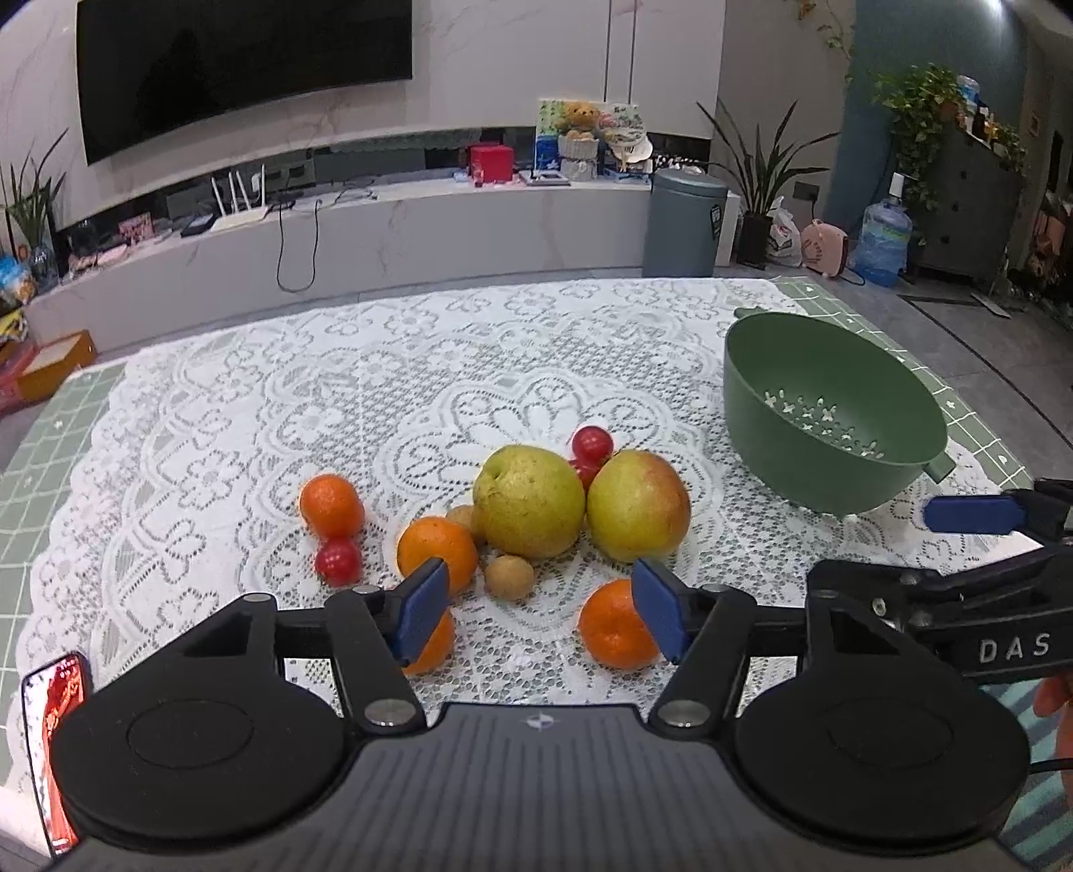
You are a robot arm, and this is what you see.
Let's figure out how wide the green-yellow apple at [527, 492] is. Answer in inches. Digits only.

2.5

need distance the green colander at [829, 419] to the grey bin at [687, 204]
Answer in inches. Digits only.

48.4

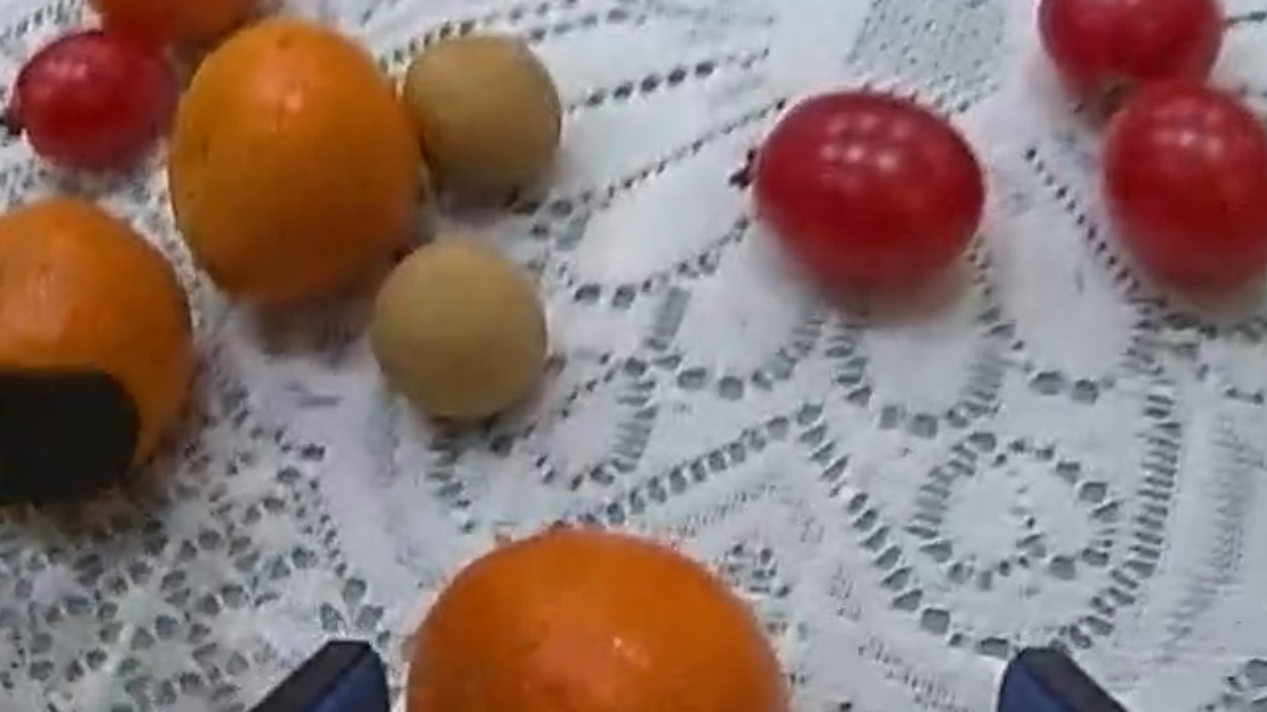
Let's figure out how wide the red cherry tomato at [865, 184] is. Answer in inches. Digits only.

1.3

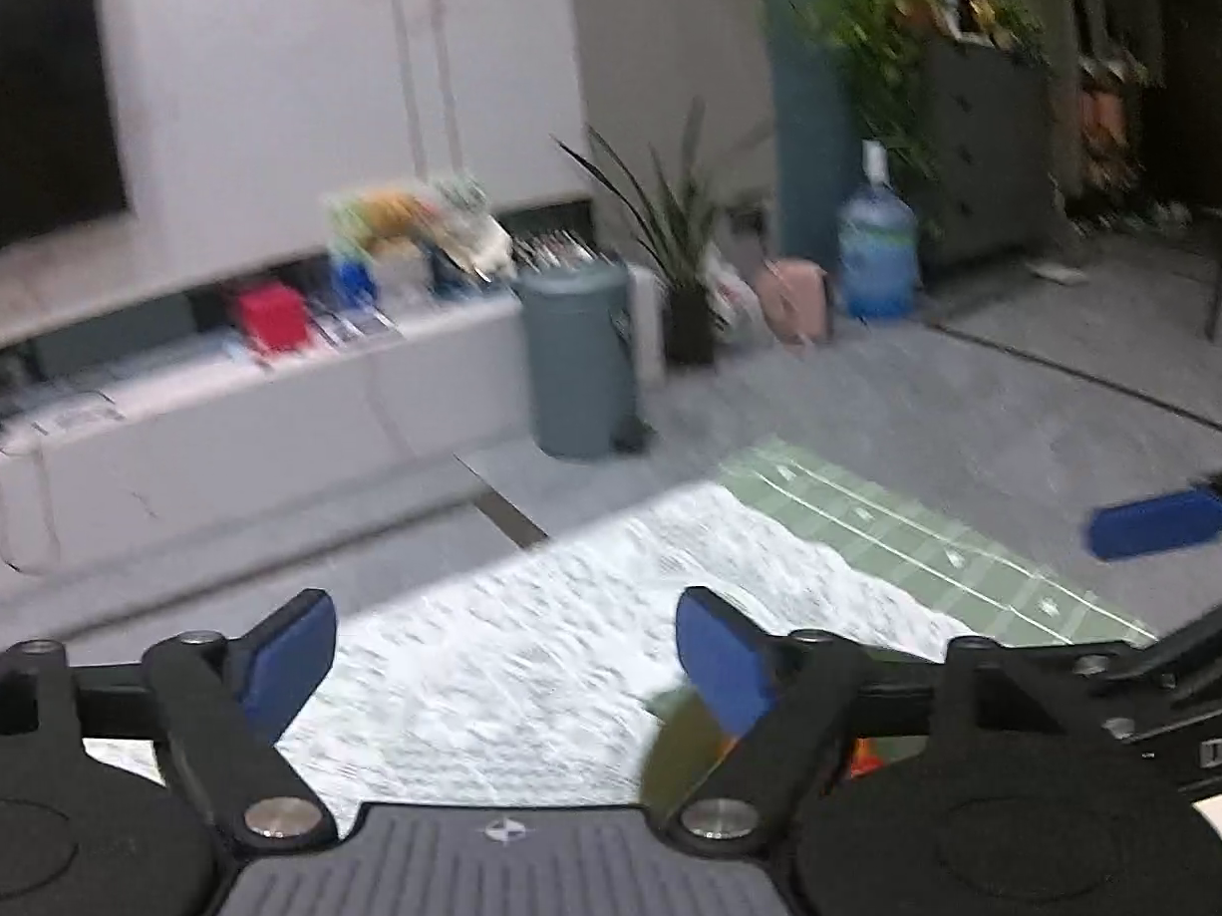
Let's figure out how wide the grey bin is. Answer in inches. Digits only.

8.9

